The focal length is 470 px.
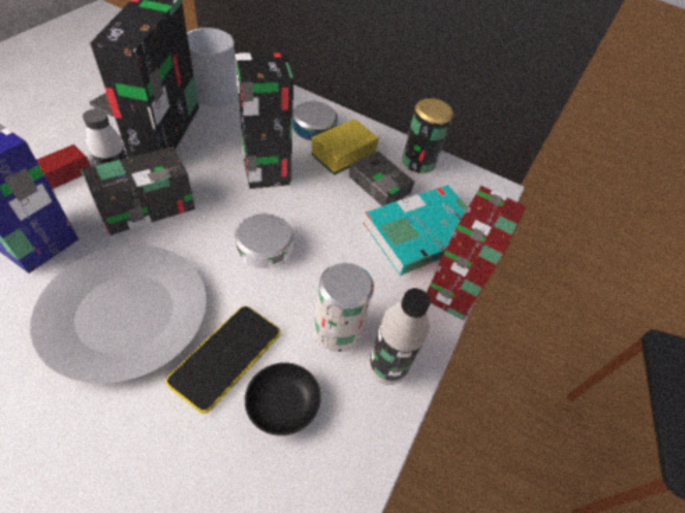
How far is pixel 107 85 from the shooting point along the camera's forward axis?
0.691 metres

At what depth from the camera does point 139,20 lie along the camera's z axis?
0.689 m

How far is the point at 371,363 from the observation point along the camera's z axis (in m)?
0.605

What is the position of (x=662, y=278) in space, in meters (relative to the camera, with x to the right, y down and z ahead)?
(1.411, 0.099, 1.984)

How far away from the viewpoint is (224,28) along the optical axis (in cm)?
139.6

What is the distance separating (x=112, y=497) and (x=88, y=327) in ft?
0.696

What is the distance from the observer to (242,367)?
0.597 meters

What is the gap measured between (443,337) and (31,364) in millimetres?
524

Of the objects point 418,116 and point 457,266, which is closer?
point 457,266

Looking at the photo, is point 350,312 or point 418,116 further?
point 418,116

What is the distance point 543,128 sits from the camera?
1112mm

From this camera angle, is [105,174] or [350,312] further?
[105,174]

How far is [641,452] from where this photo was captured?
150.3 centimetres

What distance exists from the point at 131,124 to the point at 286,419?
505mm

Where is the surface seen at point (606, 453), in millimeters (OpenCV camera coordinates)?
(872, 654, 1490)

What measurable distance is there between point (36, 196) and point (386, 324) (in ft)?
1.515

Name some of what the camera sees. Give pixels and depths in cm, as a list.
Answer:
- bottle (400, 338): 51.5 cm
- can (426, 135): 79.5 cm
- mug (213, 67): 85.5 cm
- box (266, 117): 69.1 cm

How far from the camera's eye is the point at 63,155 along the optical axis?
29.64 inches
